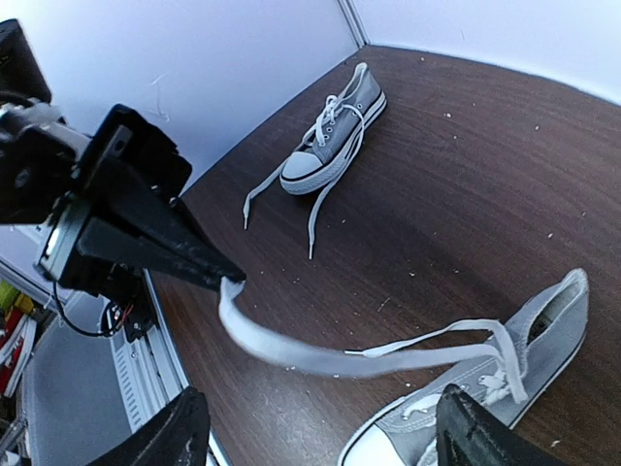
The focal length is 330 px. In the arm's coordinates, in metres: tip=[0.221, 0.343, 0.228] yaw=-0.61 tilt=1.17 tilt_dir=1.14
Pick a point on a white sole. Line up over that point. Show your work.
White sole: at (301, 186)
Spot straight below the gripper: (405, 438)
Error right in the image: about -0.097 m
Error up in the image: about 0.327 m
Image right, in the arm's axes = (cos(yaw), sin(yaw)) = (cos(-0.61), sin(-0.61)) = (0.820, -0.573)
Image up, in the arm's axes = (-sin(yaw), cos(yaw)) = (0.573, 0.820)
Move = error right * image right + error up * image up = -0.097 * (0.820, -0.573) + 0.327 * (0.573, 0.820) = (0.108, 0.324) m
New position = tip + move = (0.221, 0.343) + (0.108, 0.324) = (0.329, 0.667) m
Distance to move = sqrt(0.108^2 + 0.324^2) = 0.342 m
Lined up before the move (within 0.02 m)? 0.342 >= 0.02, so no
